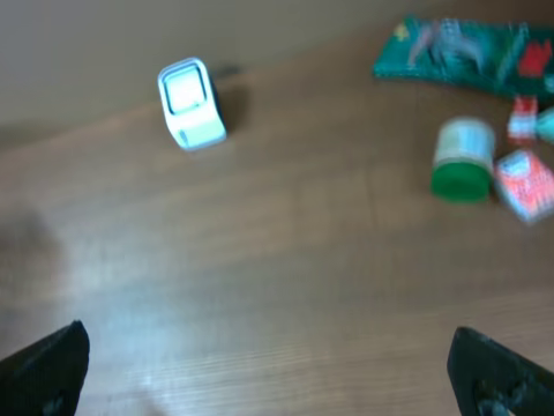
Input: Measure how far the green-lidded jar at column 465, row 145 is from the gripper's fingertips. Answer in inches.
Output: 17.4 inches.
Input: How far does the lid at column 461, row 178 sit to either side of the jaws (inches)?
Output: 9.0 inches right.
Input: How much farther forward along the gripper's pointing direction is the lid at column 461, row 178 than the fingertips (inches)?
Output: 13.8 inches.
